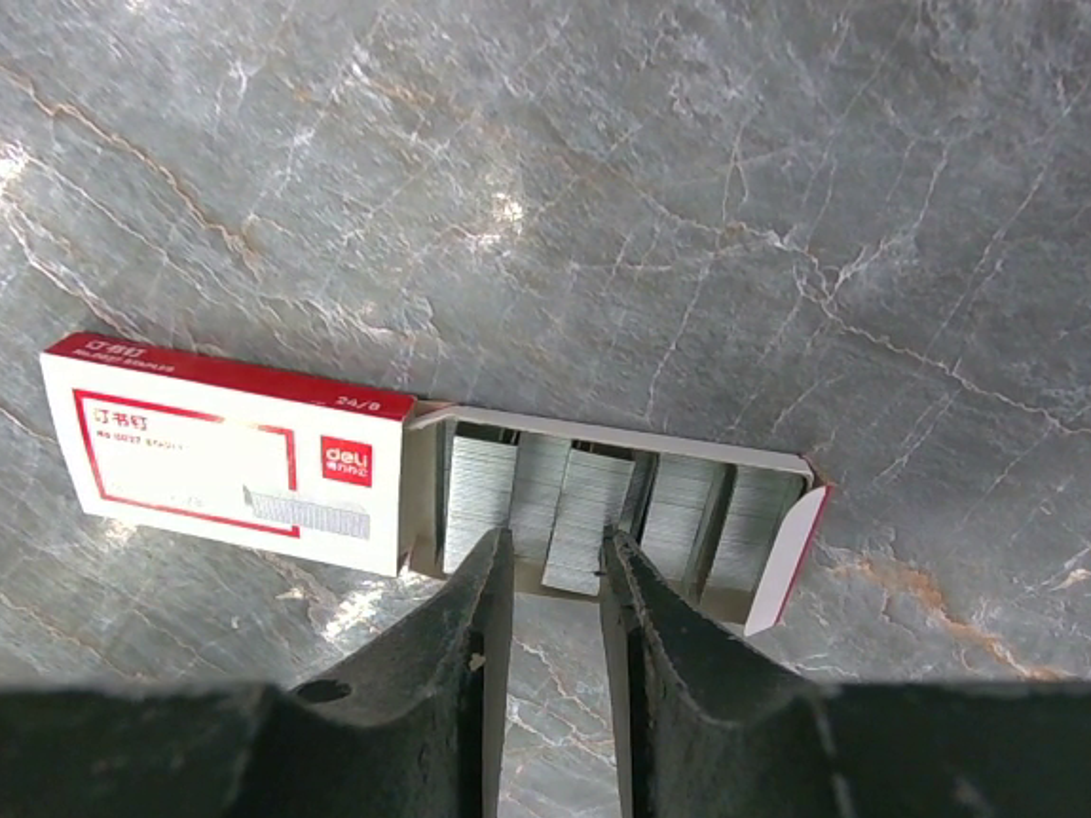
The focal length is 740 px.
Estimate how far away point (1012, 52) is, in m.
0.101
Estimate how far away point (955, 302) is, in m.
0.122
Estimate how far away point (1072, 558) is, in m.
0.149
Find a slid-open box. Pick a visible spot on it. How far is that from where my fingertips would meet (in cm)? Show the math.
Where the fingertips would meet: pixel (554, 547), depth ≈ 14.9 cm
Slid-open box: pixel (289, 464), depth ≈ 14.1 cm
Forward = object depth - fingertip depth = 14.1 - 14.9 = -0.8 cm
Right of the fingertips ≈ -5.0 cm
Down from the fingertips ≈ -1.7 cm
Total distance = sqrt(forward^2 + right^2 + down^2) = sqrt((-0.8)^2 + (-5.0)^2 + (-1.7)^2) = 5.3 cm
